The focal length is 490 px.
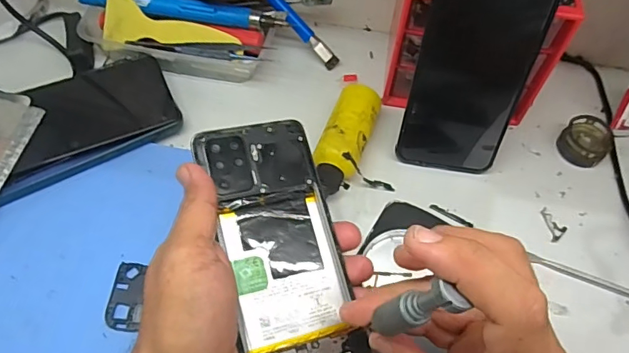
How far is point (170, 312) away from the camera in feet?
0.73

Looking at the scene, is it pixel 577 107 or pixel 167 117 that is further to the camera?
pixel 577 107

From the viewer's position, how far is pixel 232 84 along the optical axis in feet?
1.47

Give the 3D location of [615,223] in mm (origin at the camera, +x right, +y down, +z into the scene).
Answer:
(235, 36, 382)

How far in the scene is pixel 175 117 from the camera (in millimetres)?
403

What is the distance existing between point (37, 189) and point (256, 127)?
0.601 ft

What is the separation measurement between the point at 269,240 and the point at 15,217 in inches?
7.85

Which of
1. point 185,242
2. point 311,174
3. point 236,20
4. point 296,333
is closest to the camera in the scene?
point 185,242

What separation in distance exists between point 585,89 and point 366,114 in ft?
0.75

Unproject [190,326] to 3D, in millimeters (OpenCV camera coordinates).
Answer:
(-55, 67, 220)

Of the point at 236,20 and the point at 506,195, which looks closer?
the point at 506,195

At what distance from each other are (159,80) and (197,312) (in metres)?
0.25

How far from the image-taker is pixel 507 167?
41.2 centimetres

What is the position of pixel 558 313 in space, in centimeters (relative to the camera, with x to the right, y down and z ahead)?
(17.0, 9.5, 34.3)

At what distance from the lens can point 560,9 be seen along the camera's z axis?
0.35 metres

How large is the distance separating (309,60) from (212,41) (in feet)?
0.30

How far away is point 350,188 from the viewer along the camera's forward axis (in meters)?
0.39

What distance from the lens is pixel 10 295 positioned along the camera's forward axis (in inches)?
12.69

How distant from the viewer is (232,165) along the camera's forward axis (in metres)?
0.29

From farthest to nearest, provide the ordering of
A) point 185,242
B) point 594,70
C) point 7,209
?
point 594,70 → point 7,209 → point 185,242

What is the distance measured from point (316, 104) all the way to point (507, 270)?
30.6cm

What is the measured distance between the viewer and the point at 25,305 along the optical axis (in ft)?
1.05

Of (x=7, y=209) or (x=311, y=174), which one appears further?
(x=7, y=209)
